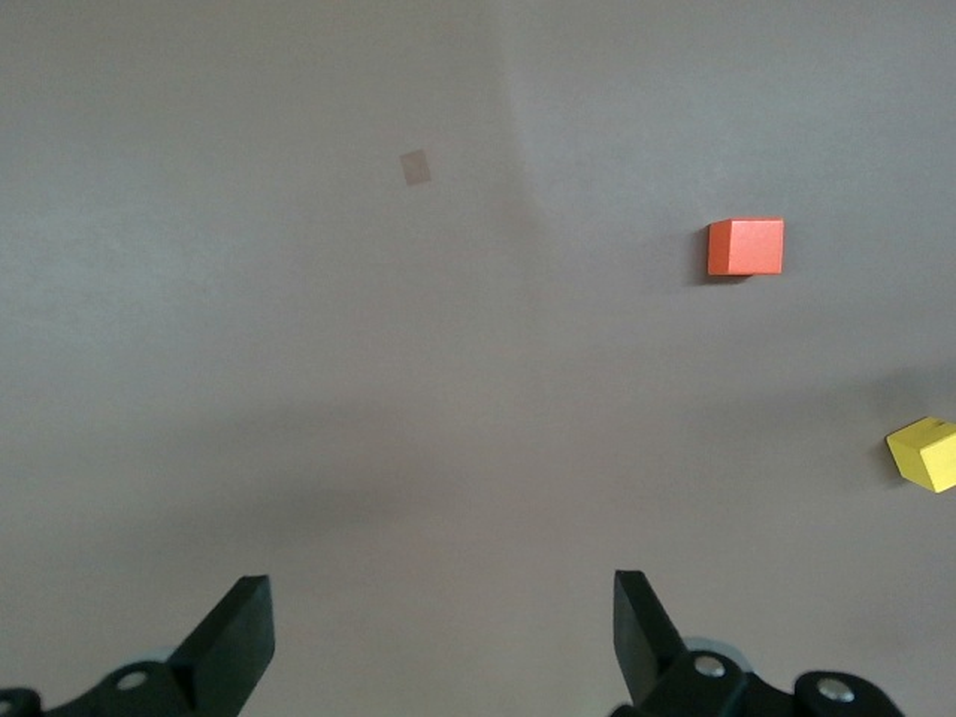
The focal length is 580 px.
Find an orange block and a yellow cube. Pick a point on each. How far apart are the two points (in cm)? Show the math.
Orange block: pixel (744, 242), depth ≈ 51.1 cm
Yellow cube: pixel (920, 447), depth ≈ 54.8 cm
Offset across the image ≈ 26.4 cm
Depth offset = 54.8 - 51.1 = 3.7 cm
Total distance = sqrt(offset across the image^2 + depth offset^2) = sqrt(26.4^2 + 3.7^2) = 26.7 cm
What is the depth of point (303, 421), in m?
0.574
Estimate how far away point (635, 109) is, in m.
0.532
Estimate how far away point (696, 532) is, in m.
0.601
